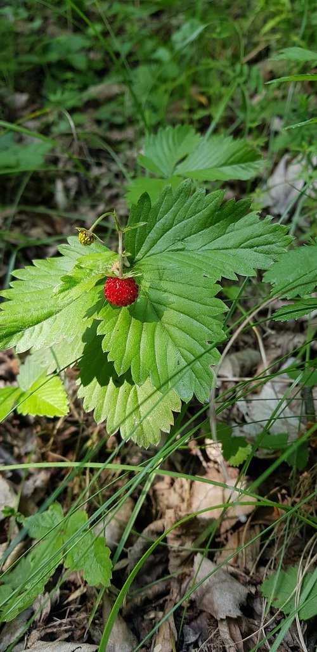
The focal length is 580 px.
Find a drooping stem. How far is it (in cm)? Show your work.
Position in the image: (120, 253)
Edge pixels: (120, 229), (120, 277)
Span in pixels = 277 - 229 = 48 px
Actual span ≈ 1.4 cm
Depth = focal length * actual span / span in pixels = 580 * 1.4 / 48 = 16.9 cm
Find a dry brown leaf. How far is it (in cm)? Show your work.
Position in the image: (217, 590)
Edge pixels: (194, 559), (236, 616)
Span in pixels = sqrt((236 - 194)^2 + (616 - 559)^2) = 71 px
Actual span ≈ 2.4 cm
Depth = focal length * actual span / span in pixels = 580 * 2.4 / 71 = 19.6 cm
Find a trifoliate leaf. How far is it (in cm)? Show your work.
Position in the image: (183, 285)
Edge pixels: (142, 383), (220, 193)
Span in pixels = sqrt((220 - 142)^2 + (383 - 193)^2) = 205 px
Actual span ≈ 6.4 cm
Depth = focal length * actual span / span in pixels = 580 * 6.4 / 205 = 18.1 cm
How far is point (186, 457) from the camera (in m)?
0.232
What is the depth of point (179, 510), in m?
0.221
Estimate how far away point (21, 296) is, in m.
0.183
